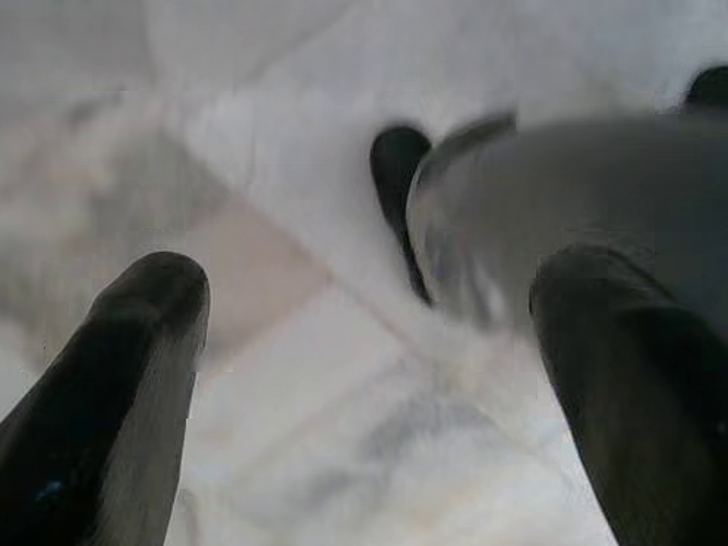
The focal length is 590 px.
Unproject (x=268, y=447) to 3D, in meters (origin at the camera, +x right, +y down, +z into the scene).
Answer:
(-0.105, 0.194, 0.656)

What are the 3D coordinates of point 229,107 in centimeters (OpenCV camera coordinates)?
(-13.0, -16.1, 56.4)

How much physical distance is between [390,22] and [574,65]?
7.22 inches

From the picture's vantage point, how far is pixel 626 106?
58.3 cm

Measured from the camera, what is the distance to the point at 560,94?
581 mm

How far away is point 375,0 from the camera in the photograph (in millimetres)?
547

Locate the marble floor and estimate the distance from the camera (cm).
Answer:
(296, 34), 55.0 cm

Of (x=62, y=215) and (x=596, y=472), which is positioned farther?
(x=62, y=215)

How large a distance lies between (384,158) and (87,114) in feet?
0.970

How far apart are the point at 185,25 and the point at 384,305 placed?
33.8 cm

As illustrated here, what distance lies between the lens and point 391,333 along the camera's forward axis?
0.627m

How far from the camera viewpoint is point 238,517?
681 millimetres

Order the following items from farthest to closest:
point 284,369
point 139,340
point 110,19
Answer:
point 284,369 > point 110,19 > point 139,340

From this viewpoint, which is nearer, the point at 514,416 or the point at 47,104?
the point at 47,104

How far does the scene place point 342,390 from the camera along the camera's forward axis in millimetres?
642

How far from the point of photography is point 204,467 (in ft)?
2.174

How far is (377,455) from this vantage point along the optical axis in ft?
2.178

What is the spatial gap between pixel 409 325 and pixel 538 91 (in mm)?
267
